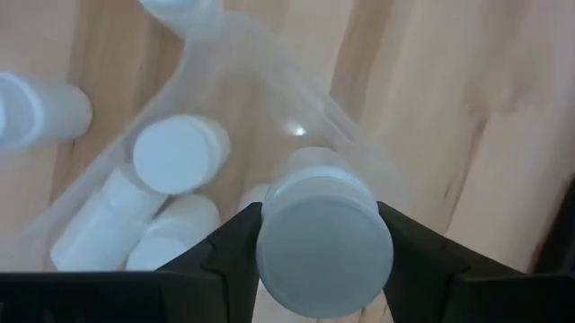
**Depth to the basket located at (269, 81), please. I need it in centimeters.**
20.7 centimeters

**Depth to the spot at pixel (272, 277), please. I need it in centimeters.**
7.6 centimeters

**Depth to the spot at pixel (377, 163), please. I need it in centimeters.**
22.7 centimeters

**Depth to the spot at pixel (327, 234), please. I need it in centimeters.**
7.4 centimeters

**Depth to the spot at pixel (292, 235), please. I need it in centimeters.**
7.4 centimeters

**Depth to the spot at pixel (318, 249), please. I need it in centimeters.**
7.5 centimeters

